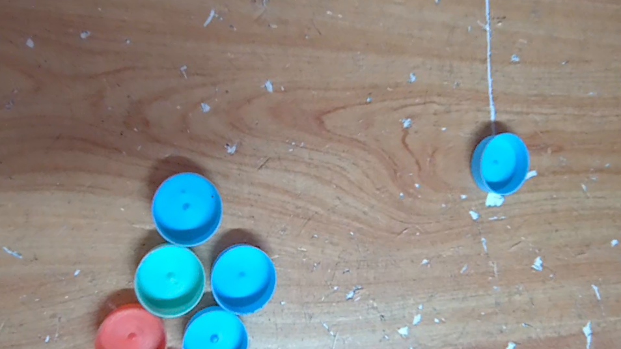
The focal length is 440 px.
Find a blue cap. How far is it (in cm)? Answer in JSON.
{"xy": [185, 198], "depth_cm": 17.2}
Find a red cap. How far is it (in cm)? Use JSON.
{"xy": [133, 332], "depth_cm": 17.3}
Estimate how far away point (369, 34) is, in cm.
18.6
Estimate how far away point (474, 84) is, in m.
0.20
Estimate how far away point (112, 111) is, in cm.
16.4
